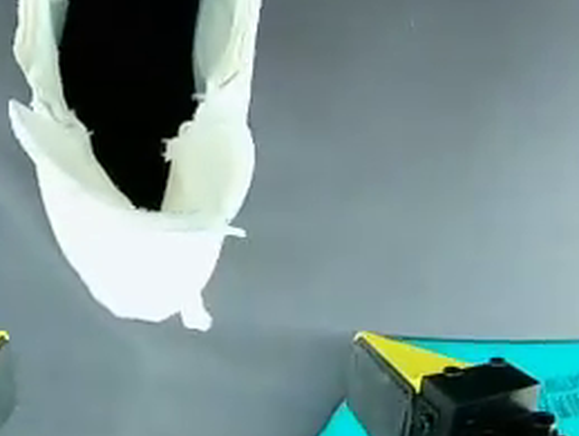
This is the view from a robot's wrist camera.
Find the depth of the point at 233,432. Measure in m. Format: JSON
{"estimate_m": 0.414}

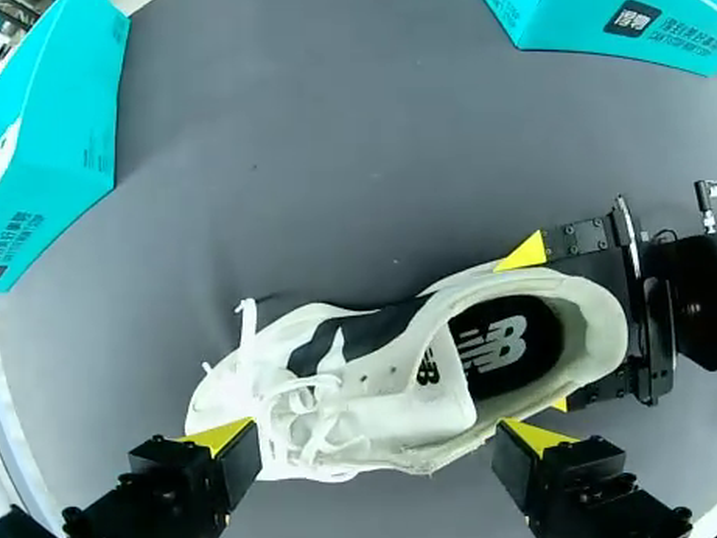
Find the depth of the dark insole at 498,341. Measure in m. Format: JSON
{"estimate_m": 0.187}

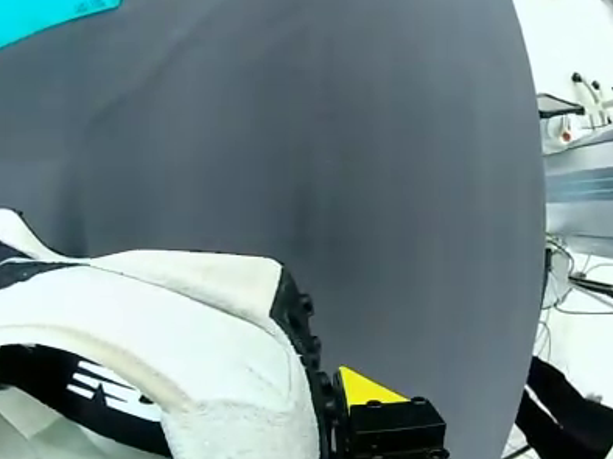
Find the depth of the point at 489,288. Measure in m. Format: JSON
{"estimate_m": 0.412}

